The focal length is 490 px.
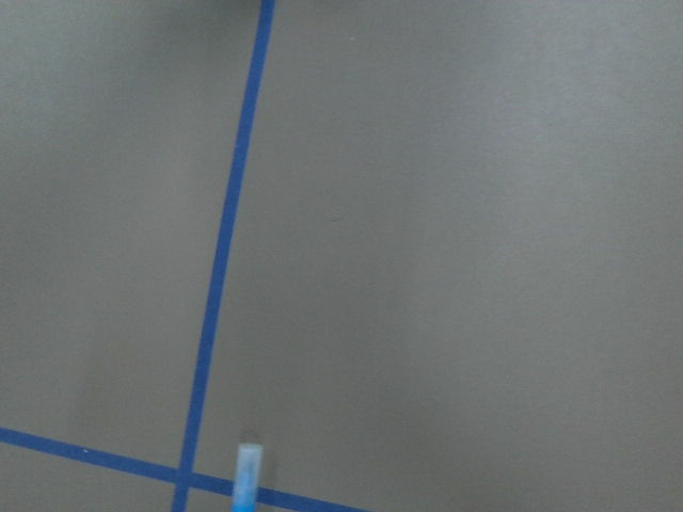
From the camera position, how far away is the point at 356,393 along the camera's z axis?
324 millimetres

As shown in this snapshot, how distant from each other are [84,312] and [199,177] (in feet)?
0.420

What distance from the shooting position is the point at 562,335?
30.9 centimetres

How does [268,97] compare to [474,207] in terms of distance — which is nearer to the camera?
[474,207]

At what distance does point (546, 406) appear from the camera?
30.6 centimetres

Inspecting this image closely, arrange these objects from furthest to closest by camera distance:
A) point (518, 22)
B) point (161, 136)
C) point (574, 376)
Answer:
point (161, 136) > point (518, 22) > point (574, 376)

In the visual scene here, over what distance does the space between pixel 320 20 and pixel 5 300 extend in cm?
31.0

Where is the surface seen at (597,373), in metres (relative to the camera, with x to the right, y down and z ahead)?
(0.158, 0.074, 0.304)

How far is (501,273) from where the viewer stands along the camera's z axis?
0.317m

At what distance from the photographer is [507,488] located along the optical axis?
305 mm

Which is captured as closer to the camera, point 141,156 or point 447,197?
point 447,197

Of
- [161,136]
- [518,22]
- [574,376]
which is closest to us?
[574,376]

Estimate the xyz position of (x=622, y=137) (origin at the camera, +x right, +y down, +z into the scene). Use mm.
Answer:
(179, -75, 314)

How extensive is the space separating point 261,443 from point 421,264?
160 mm

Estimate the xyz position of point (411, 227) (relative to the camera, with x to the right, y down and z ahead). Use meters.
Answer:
(0.046, -0.018, 0.328)

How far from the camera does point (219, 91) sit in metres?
0.356

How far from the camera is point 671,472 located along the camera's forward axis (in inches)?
11.53

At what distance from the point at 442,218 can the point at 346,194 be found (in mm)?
66

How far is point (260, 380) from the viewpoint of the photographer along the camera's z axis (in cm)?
33.3

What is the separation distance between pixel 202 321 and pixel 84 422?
11.2 cm

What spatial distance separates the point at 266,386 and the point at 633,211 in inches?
10.34

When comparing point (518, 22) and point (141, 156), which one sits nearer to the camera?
point (518, 22)

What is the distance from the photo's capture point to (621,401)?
0.300 m
